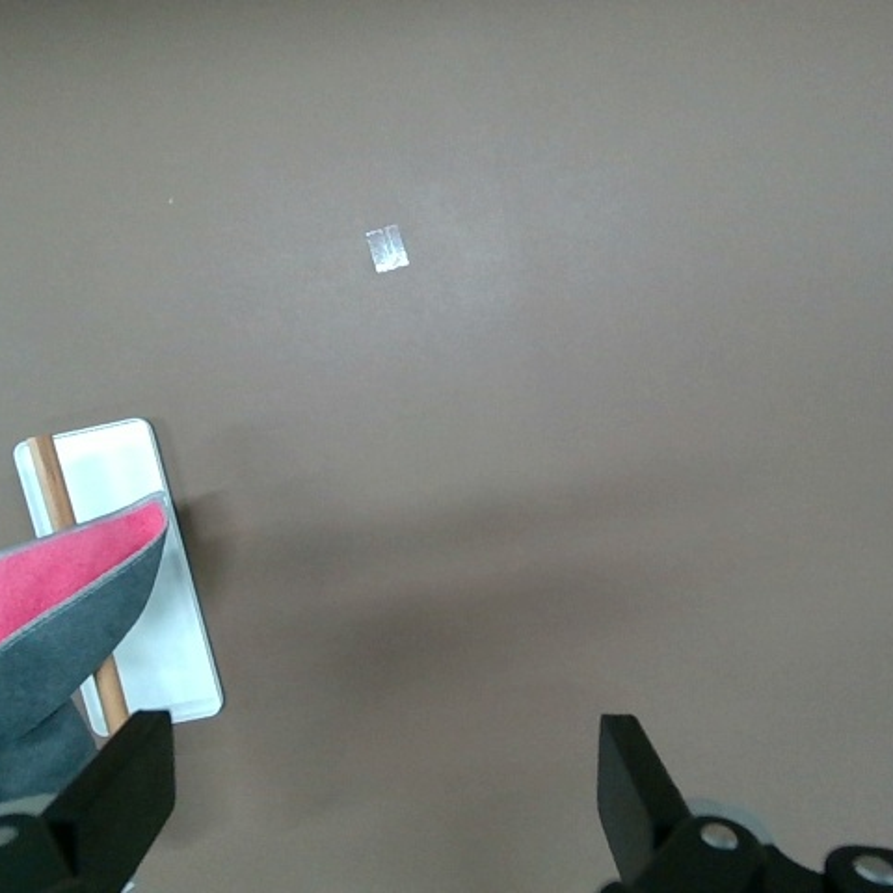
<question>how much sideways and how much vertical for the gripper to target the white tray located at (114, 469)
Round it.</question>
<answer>left: 0.23 m, then up: 0.02 m</answer>
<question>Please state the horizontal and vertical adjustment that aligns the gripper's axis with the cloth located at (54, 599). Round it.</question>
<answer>left: 0.22 m, then down: 0.05 m</answer>
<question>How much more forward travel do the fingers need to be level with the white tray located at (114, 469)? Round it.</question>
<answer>0.38 m</answer>
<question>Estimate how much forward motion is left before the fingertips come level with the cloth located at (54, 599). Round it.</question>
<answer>0.26 m</answer>
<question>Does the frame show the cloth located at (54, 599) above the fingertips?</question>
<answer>yes</answer>
